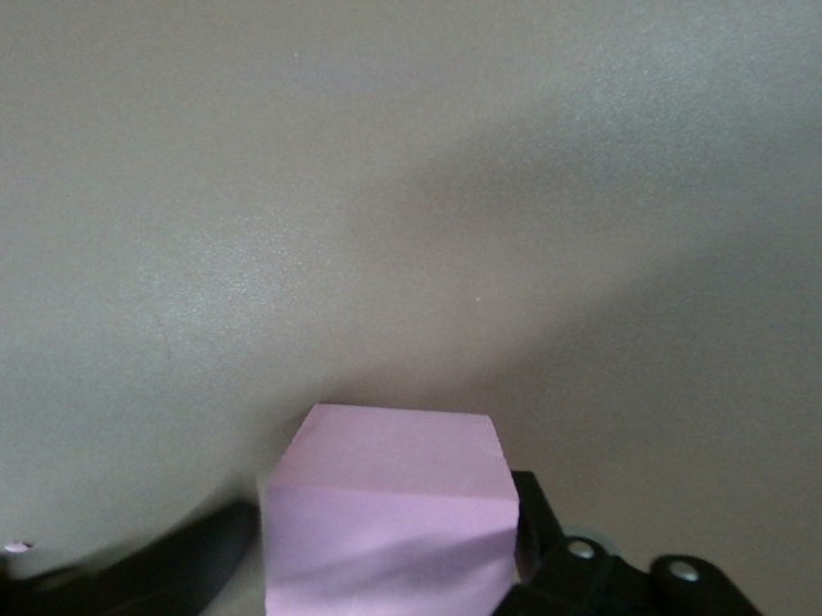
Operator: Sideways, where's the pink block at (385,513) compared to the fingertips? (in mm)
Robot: 3 mm right
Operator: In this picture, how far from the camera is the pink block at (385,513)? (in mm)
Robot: 119 mm
